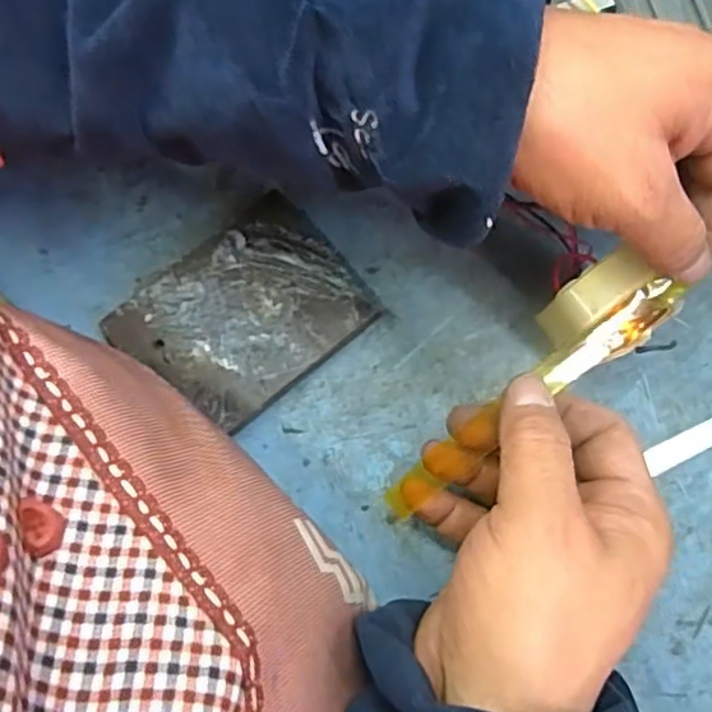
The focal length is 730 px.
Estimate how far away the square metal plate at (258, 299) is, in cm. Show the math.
Endpoints: (164, 379), (331, 245)
True span ≈ 10.2 cm
Span in pixels = √((331 − 164)² + (379 − 245)²) = 214 px
Distance from the camera = focal length × true span ÷ span in pixels = 730 × 10.2 ÷ 214 = 34.8 cm
